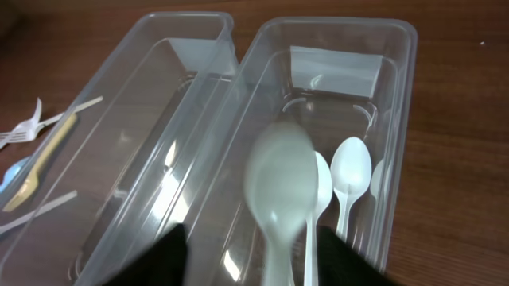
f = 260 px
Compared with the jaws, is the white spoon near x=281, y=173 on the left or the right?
right
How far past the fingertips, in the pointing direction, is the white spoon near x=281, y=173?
0.127 m
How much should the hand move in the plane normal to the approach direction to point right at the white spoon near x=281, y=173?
right 0.026 m, down 0.050 m
